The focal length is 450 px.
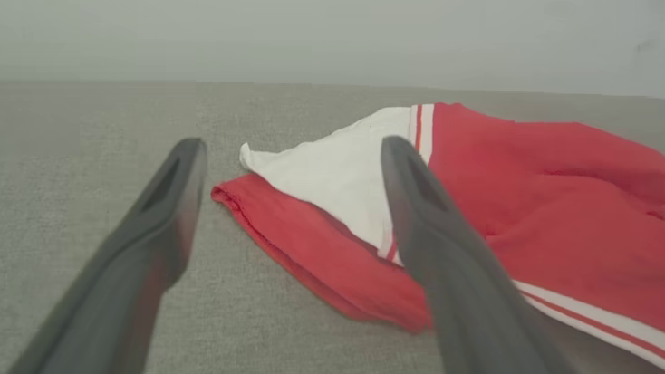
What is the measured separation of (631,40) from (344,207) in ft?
2.327

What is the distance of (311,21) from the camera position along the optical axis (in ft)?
1.866

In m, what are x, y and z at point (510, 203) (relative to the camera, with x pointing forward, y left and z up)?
(0.262, -0.102, -0.009)

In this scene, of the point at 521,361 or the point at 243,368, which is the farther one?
the point at 243,368

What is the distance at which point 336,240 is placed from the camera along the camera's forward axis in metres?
0.260

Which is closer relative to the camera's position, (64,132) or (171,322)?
(171,322)

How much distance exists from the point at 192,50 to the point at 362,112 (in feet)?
0.908

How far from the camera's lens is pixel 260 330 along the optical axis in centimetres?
22.9

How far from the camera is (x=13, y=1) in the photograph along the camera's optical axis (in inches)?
18.39

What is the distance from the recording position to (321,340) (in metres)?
0.231

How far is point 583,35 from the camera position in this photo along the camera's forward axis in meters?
0.688

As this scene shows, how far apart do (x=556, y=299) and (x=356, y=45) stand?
45.6 centimetres

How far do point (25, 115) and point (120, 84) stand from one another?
0.088 meters

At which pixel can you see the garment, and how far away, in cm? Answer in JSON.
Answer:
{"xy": [546, 234], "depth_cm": 25.0}

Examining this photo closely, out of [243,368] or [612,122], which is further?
[612,122]

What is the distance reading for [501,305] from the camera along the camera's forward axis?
0.225ft

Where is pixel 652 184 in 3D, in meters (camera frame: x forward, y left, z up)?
(0.253, -0.179, 0.002)

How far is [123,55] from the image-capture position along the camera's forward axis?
0.538 meters
